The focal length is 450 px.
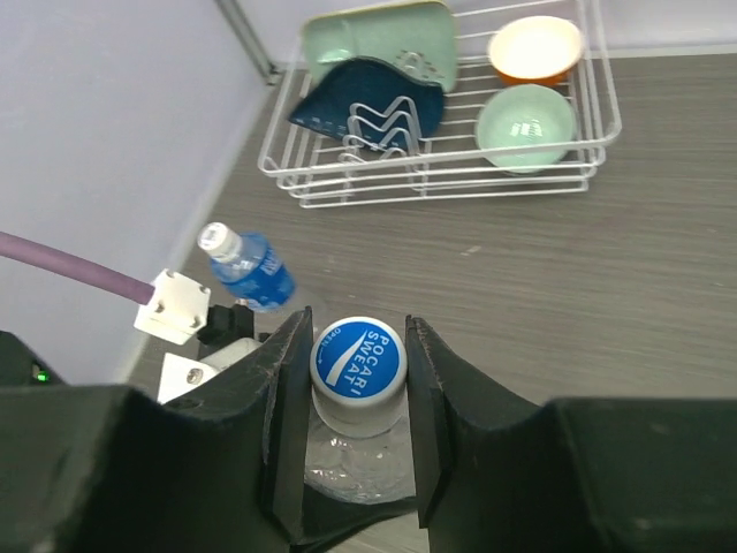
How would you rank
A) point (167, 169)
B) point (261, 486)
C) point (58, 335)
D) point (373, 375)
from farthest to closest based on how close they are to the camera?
point (167, 169) → point (58, 335) → point (373, 375) → point (261, 486)

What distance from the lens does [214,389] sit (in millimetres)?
86

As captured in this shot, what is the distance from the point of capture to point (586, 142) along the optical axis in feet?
1.432

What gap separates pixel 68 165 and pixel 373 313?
1.453 ft

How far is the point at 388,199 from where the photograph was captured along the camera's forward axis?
1.973ft

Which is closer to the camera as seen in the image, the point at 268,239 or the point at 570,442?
the point at 570,442

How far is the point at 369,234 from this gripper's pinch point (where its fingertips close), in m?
0.465

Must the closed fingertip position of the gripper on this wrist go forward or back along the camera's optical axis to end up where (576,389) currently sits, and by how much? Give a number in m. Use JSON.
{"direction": "forward", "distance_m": 0.301}

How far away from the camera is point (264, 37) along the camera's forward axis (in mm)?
824

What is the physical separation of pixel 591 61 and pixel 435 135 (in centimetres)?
23.7

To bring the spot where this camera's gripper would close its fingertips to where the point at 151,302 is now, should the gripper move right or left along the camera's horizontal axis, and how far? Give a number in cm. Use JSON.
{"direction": "left", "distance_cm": 6.6}

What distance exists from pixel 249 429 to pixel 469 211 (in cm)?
54.2

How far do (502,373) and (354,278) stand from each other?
0.219 meters

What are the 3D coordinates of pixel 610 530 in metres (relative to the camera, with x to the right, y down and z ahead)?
(0.018, 0.019, 0.034)

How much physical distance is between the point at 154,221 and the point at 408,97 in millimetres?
442

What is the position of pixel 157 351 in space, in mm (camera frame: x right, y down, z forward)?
(-300, 107, 632)

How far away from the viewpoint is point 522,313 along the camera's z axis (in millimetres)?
500

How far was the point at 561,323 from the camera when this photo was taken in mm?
483

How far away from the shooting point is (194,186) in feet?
2.553

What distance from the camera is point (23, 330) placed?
1.859 feet

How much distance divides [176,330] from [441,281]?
16.80 inches

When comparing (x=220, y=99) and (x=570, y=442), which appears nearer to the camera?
(x=570, y=442)

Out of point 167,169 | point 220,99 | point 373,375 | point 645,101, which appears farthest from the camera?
point 220,99

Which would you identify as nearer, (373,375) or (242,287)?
(373,375)

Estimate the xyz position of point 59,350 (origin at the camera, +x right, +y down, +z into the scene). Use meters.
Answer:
(-0.426, 0.102, 0.611)

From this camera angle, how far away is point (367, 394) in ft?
0.405

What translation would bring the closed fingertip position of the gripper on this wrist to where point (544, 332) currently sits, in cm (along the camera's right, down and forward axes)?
(19.0, 4.3, 33.5)
